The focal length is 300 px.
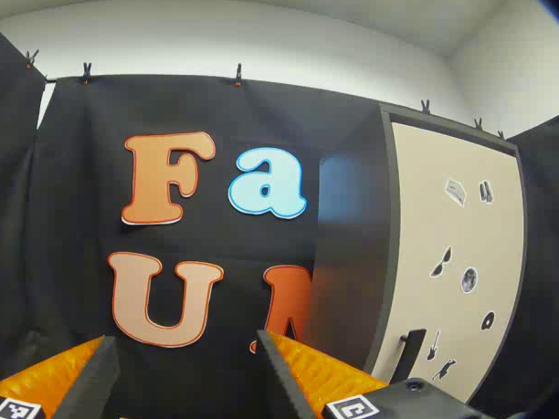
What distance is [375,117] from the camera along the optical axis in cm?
44.9

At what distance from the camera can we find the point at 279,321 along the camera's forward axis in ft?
2.731

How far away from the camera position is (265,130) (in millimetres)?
968

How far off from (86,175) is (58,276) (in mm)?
397

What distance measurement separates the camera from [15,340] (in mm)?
515

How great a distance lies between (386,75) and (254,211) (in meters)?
1.729

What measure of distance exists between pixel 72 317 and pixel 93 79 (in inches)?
38.96

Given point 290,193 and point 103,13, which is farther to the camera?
point 103,13

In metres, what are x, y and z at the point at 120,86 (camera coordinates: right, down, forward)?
(-0.550, -0.526, 0.861)

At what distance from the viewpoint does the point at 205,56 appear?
1471 mm

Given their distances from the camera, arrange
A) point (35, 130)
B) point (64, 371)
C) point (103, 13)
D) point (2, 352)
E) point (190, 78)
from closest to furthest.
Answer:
point (64, 371) < point (2, 352) < point (35, 130) < point (190, 78) < point (103, 13)

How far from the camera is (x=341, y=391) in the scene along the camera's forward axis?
0.094m

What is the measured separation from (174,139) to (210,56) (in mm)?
982

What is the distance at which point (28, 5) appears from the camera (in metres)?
1.080

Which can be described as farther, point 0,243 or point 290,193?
point 290,193

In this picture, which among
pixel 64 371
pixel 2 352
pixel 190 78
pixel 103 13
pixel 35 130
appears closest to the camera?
pixel 64 371

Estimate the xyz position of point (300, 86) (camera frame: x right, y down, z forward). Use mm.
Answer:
(109, -524, 1030)

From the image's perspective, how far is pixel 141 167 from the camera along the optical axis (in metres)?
0.833

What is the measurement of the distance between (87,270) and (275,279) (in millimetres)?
599

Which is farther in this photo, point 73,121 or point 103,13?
point 103,13

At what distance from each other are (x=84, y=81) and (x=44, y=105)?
7.43 inches

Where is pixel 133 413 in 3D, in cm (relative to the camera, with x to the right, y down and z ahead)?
(-43.5, 87.1, 71.7)

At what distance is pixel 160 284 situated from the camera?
79.9 cm
